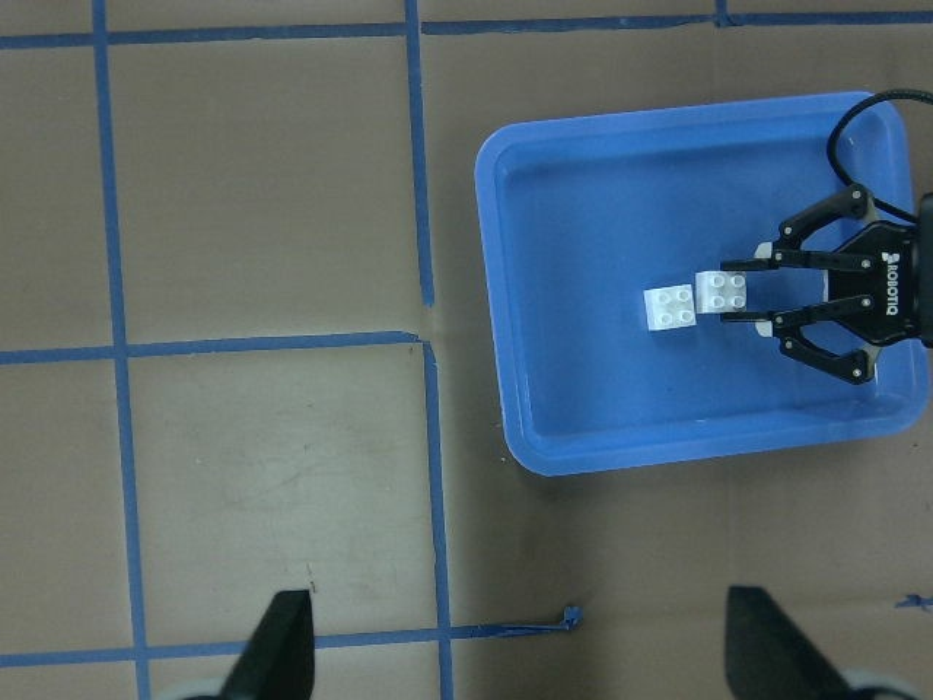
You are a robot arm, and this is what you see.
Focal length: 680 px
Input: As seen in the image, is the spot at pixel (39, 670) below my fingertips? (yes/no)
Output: Yes
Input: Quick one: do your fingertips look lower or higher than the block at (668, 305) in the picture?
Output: Lower
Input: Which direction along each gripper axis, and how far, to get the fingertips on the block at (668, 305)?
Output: 13.7 cm right, 5.3 cm up, 37.0 cm forward
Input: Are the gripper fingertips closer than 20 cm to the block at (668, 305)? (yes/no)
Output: No
